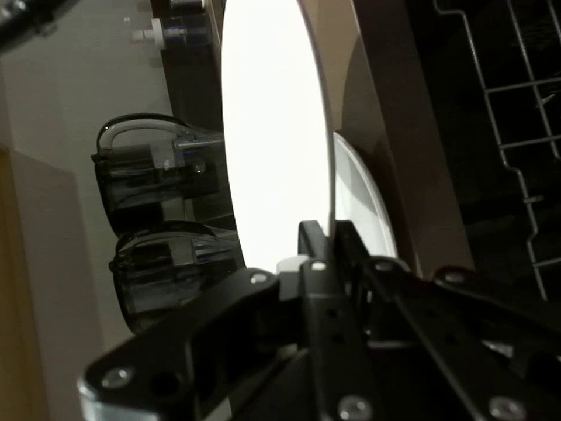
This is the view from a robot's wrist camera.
Quick sanity check: the point at (359, 251) more than 20 cm out from the camera? Reply YES or NO. Answer: NO
Quick sanity check: the point at (225, 269) more than 100 cm out from the camera? Reply YES or NO. Answer: NO
Quick sanity check: the point at (556, 160) more than 110 cm out from the camera? Reply YES or NO. Answer: NO
Quick sanity check: the point at (189, 37) more than 100 cm out from the camera? Reply YES or NO. Answer: NO
